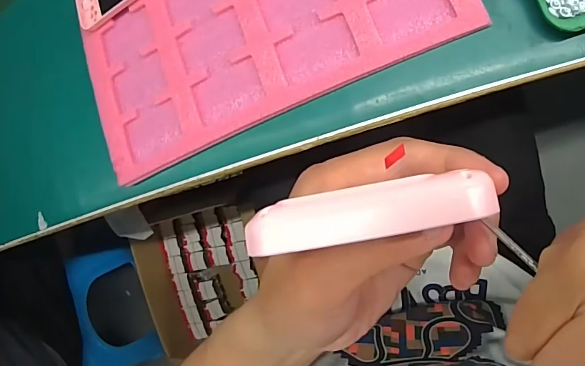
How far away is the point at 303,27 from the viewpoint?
0.36m

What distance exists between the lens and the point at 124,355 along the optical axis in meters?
1.00

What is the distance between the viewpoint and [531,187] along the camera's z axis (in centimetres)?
52.4

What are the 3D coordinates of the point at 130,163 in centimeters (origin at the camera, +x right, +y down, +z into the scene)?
(-15.9, -1.8, 41.1)

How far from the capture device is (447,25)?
32.4 cm

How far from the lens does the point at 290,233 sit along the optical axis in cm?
13.6

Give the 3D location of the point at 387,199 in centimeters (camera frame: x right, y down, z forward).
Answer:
(2.8, 0.5, 12.9)

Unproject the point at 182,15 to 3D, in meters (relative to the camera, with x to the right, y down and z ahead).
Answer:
(-0.108, -0.156, 0.389)

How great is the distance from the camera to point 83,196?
0.46 m

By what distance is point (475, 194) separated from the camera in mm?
125

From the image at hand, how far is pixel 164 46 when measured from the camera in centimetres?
39.6

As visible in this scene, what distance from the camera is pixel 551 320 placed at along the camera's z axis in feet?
0.37
